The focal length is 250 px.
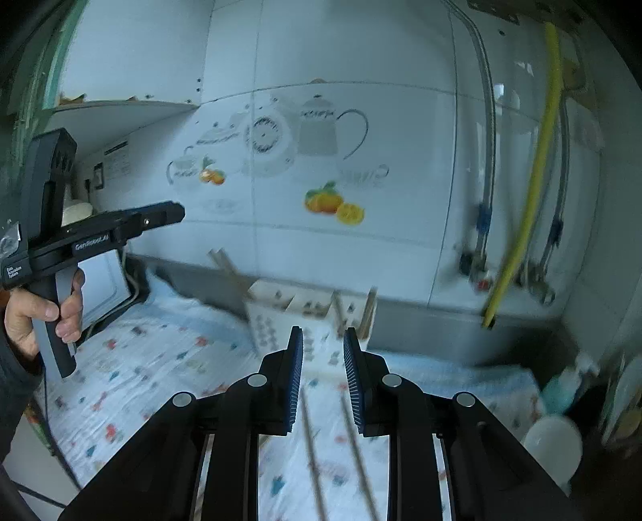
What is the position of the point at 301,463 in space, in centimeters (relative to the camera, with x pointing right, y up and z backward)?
(-2.5, -25.4, -25.6)

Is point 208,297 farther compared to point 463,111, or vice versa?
point 208,297

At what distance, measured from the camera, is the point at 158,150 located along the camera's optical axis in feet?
1.404

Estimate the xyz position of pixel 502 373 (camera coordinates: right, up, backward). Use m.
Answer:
(0.342, -0.191, -0.343)

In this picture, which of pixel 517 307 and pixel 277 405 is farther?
pixel 517 307

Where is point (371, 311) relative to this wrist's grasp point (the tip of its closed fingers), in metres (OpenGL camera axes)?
(0.074, -0.021, -0.225)

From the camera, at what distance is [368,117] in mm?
312

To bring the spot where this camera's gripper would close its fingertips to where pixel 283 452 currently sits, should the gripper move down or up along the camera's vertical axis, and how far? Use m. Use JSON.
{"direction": "down", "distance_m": 0.209}

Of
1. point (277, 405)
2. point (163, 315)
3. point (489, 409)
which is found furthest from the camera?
point (163, 315)

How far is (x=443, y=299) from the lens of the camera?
0.399m

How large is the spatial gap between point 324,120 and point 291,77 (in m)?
0.100

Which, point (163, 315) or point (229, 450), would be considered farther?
point (163, 315)

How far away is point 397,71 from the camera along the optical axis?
0.264 metres

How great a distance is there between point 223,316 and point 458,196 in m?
0.503

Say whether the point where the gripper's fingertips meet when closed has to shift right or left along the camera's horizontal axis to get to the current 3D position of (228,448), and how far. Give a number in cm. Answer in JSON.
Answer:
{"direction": "left", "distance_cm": 2.5}

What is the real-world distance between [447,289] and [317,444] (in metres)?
0.325

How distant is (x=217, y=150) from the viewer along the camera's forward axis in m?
0.396

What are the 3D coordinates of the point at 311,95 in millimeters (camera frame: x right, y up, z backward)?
(-13, 278, -316)

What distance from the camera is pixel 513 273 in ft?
1.065

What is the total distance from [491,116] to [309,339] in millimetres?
413

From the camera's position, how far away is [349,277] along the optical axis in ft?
1.425

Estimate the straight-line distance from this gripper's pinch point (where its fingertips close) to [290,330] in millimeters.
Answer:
235

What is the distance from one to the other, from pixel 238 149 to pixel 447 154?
0.348 m

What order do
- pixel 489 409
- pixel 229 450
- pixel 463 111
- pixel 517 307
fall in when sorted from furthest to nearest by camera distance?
1. pixel 517 307
2. pixel 489 409
3. pixel 463 111
4. pixel 229 450

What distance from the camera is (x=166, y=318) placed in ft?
1.691

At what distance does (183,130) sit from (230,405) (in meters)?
0.535

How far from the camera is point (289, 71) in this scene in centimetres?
30.3
